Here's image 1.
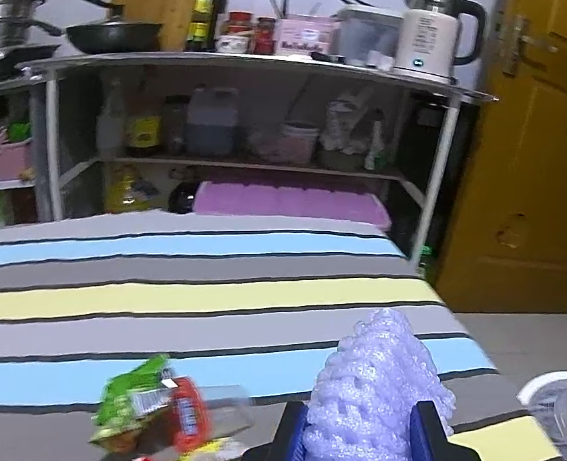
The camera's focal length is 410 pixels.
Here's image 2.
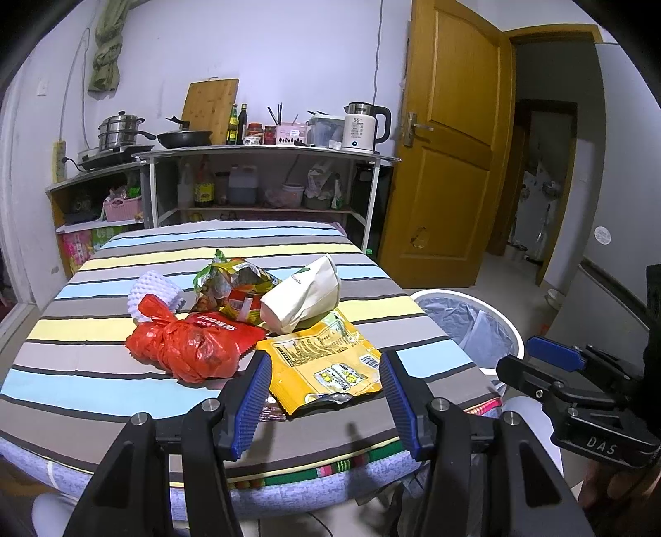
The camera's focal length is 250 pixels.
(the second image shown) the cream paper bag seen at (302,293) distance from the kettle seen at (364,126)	96.1 centimeters.
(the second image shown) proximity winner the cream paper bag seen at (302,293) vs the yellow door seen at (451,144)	The cream paper bag.
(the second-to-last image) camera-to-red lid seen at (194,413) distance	21.2 centimeters.
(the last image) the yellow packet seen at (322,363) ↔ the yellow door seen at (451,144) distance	135.4 centimeters.
